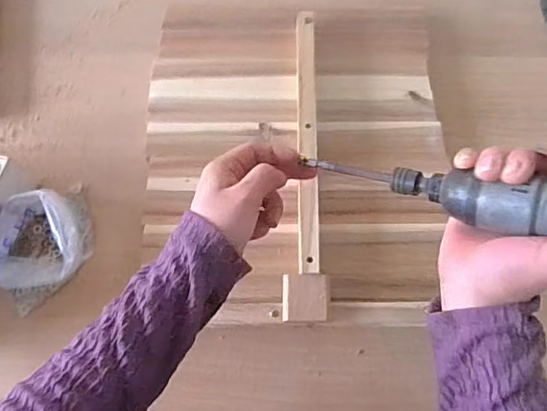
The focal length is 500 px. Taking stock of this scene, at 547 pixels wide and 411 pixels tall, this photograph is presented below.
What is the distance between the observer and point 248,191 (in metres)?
0.363

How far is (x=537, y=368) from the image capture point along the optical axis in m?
0.315

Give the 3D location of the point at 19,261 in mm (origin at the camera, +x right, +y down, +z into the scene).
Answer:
(-270, 58, 545)

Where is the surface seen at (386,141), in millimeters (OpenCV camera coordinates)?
(133, -75, 580)

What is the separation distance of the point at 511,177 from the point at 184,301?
22.4 centimetres

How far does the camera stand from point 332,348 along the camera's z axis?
518mm

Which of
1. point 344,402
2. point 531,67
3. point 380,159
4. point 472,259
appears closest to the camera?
point 472,259

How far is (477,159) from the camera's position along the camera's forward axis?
1.055 feet

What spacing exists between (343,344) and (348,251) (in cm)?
9.3

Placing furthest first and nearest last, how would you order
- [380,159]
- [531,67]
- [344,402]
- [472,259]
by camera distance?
[531,67]
[380,159]
[344,402]
[472,259]

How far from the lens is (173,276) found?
0.346m

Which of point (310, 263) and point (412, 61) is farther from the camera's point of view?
point (412, 61)

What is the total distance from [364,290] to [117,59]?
16.74 inches

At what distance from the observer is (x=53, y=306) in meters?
0.540

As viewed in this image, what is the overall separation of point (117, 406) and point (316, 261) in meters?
0.239

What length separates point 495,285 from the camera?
0.999ft

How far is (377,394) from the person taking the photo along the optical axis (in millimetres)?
507

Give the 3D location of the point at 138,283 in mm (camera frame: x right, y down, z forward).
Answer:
(-92, 52, 350)

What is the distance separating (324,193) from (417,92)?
0.193 metres

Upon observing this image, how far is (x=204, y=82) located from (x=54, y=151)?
0.199 metres

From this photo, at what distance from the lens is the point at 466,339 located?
0.323 metres

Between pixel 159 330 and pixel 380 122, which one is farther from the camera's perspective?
pixel 380 122

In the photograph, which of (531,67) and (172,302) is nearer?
(172,302)
